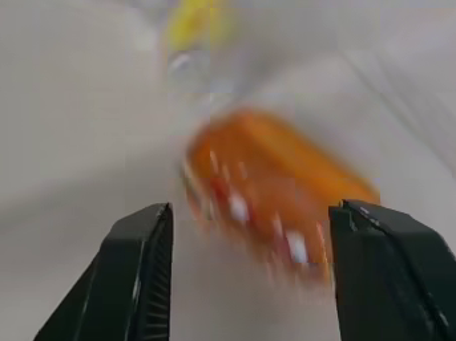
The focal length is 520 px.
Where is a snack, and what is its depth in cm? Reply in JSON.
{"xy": [270, 191], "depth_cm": 16.9}
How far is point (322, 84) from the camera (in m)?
0.246
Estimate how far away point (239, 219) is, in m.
0.170
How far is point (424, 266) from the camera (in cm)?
6.8
